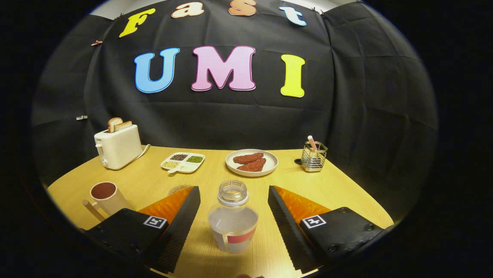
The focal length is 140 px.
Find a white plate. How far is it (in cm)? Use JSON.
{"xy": [270, 164], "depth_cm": 48.1}
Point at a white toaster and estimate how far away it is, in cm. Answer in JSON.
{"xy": [118, 145], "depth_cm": 40.0}
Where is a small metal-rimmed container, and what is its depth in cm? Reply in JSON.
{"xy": [312, 158], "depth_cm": 41.7}
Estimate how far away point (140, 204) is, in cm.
25.0
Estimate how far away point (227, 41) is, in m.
0.64
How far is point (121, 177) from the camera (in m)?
0.35
